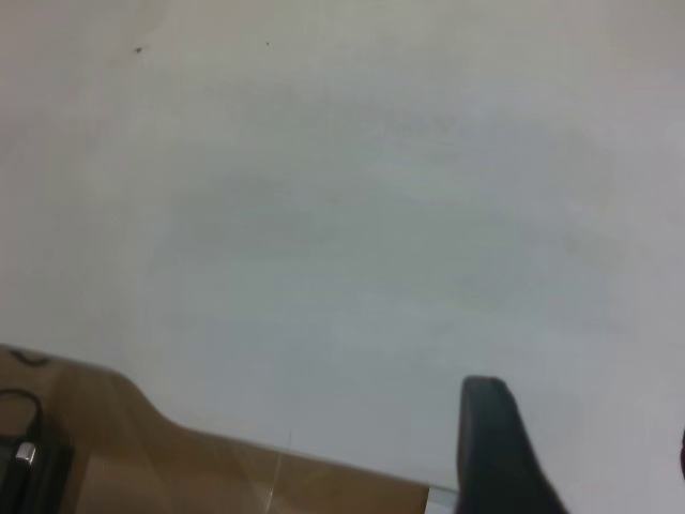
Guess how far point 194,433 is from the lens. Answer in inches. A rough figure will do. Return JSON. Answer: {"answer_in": 16}
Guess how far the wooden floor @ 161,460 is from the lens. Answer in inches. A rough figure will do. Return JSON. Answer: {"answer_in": 49}
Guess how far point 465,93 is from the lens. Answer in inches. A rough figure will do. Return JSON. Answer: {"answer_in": 20}
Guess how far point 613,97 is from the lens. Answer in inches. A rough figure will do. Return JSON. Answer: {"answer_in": 20}
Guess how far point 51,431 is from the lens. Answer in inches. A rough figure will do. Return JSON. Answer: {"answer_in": 50}
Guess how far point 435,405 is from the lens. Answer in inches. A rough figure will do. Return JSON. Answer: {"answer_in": 16}
